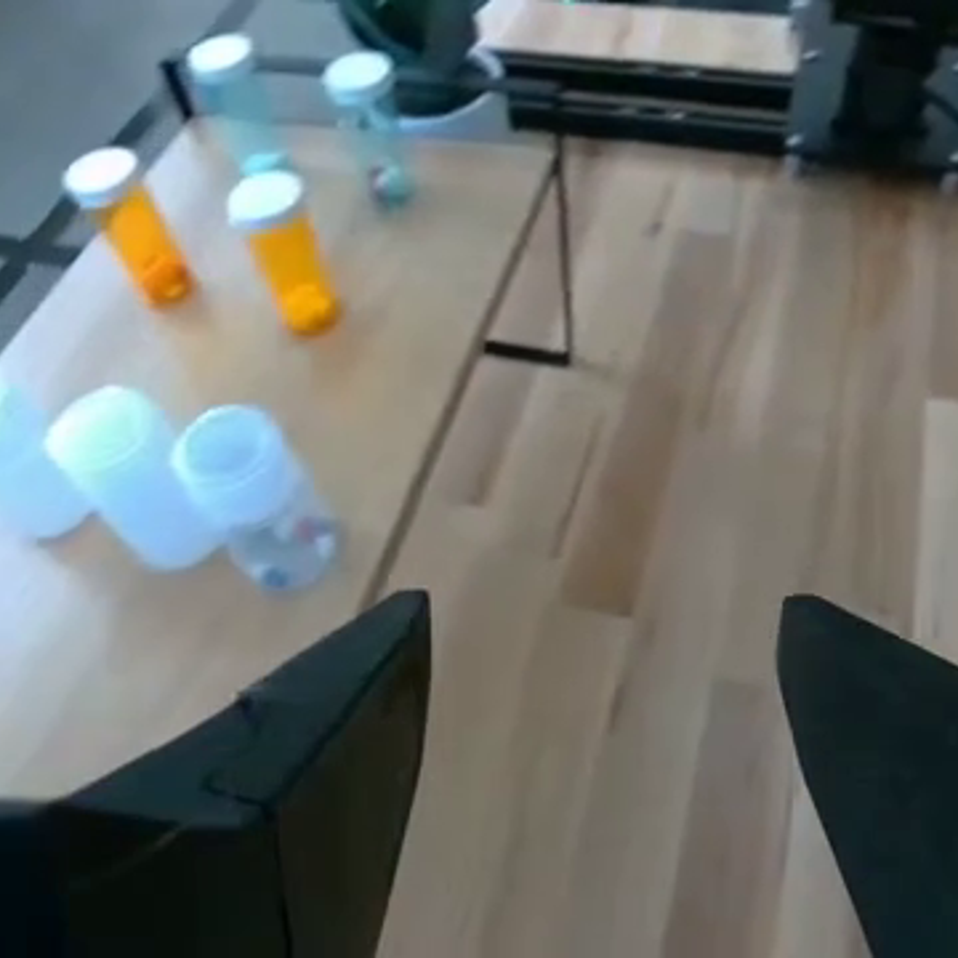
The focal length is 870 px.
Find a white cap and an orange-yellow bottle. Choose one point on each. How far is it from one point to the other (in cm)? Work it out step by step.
White cap: pixel (102, 174), depth ≈ 32.3 cm
Orange-yellow bottle: pixel (267, 211), depth ≈ 30.3 cm
Gap in the image plane ≈ 7.2 cm
Depth gap = 32.3 - 30.3 = 2.0 cm
Total distance = √(gap in the image plane² + depth gap²) = √(7.2² + 2.0²) = 7.5 cm
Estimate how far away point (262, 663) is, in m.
0.27
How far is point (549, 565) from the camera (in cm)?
45.0
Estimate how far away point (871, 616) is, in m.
0.42
